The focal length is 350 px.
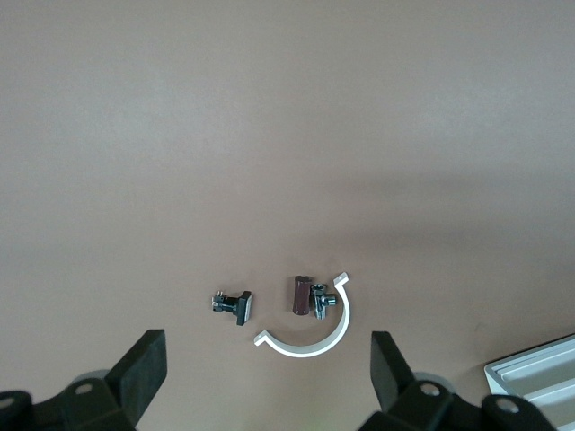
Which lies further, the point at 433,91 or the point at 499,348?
the point at 499,348

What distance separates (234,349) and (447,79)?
22.66 inches

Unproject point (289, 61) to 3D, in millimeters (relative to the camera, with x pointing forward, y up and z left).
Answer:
(528, 240, 1)

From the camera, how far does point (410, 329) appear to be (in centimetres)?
62.6

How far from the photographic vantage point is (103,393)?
0.335 ft

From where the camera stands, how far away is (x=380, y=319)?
0.62 meters

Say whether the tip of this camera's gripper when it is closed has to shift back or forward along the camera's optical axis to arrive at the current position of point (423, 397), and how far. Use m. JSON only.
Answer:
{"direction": "back", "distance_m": 0.062}

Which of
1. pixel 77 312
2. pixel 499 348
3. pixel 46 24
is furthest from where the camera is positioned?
pixel 499 348

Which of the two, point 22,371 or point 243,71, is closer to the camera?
point 243,71

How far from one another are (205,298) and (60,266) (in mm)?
247

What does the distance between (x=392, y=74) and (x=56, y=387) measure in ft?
2.59

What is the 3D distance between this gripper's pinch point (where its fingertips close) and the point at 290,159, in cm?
42.4

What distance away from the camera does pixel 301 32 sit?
0.52 m

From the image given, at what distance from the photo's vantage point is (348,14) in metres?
0.52

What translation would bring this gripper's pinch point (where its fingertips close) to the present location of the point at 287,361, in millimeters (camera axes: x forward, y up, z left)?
(466, -196, -6)

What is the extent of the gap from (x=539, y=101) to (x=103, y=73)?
68.2cm

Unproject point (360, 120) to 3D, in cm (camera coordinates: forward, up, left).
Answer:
(54.9, 15.6, -11.1)

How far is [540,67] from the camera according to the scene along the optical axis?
0.54 metres

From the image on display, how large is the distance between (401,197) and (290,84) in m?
0.26

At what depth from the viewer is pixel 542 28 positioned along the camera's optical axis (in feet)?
1.74

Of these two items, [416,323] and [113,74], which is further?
[416,323]

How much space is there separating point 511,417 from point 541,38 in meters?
0.64

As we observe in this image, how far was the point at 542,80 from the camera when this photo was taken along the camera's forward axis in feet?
1.79

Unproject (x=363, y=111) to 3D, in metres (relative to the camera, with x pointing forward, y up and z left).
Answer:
(0.546, 0.169, -0.115)

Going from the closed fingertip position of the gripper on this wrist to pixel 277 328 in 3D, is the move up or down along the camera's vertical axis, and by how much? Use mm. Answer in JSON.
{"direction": "down", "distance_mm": 131}

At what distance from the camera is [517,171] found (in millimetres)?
575

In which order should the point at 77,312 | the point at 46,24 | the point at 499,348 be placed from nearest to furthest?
1. the point at 46,24
2. the point at 77,312
3. the point at 499,348
